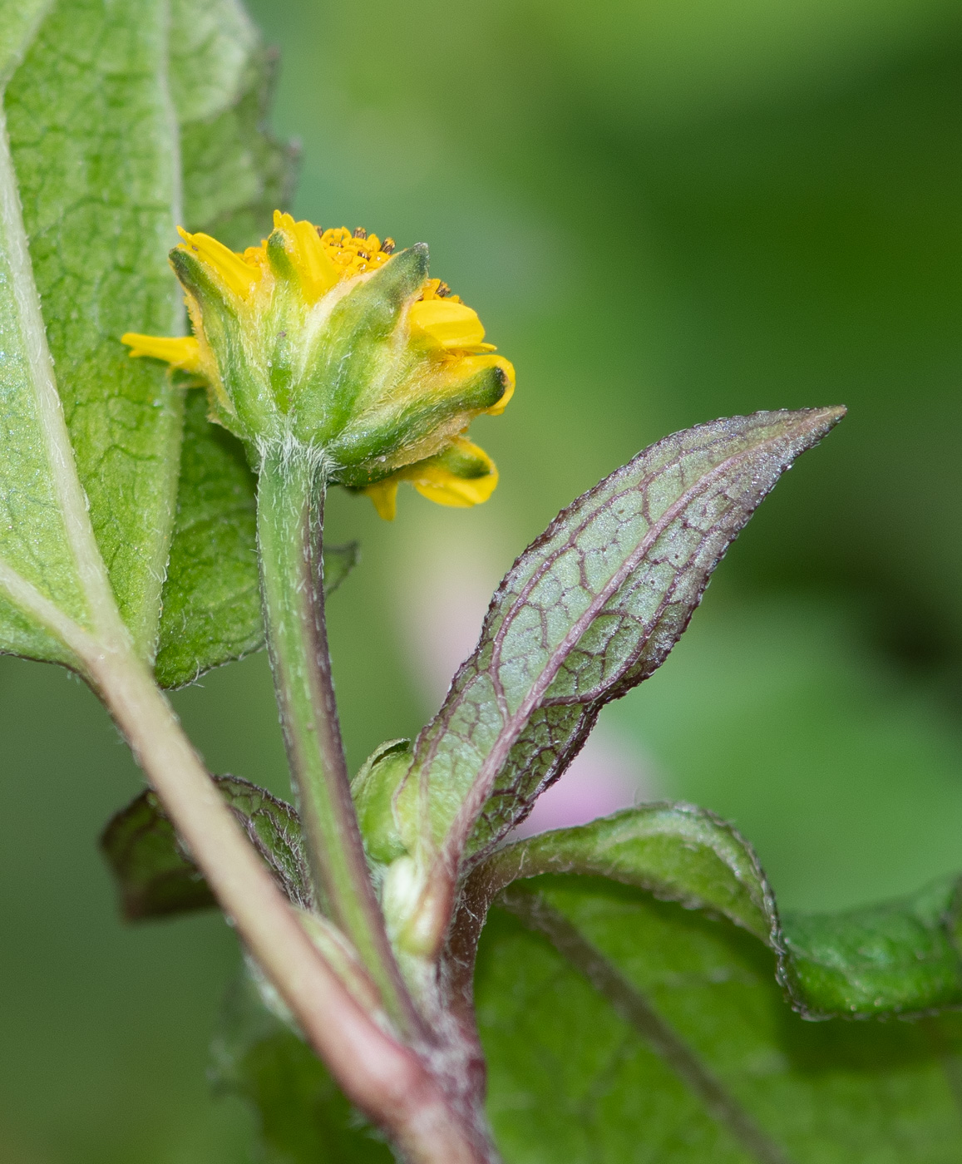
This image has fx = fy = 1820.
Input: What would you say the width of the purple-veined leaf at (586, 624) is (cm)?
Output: ~0.4 cm
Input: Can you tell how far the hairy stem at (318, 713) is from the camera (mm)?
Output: ~41 mm
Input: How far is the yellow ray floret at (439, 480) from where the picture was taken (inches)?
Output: ~2.0 in
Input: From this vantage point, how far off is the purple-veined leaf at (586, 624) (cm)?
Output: ~4.3 cm
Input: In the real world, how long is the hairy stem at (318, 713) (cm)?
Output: ~1.4 cm
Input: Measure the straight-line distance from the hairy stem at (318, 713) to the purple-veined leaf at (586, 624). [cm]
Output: ~0.7 cm
